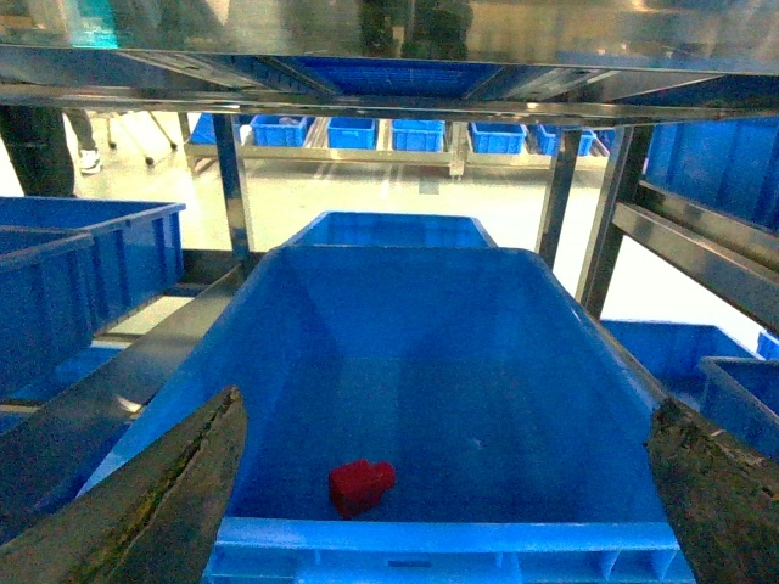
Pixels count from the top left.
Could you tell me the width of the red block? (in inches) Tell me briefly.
About 2.4 in, judging by the image.
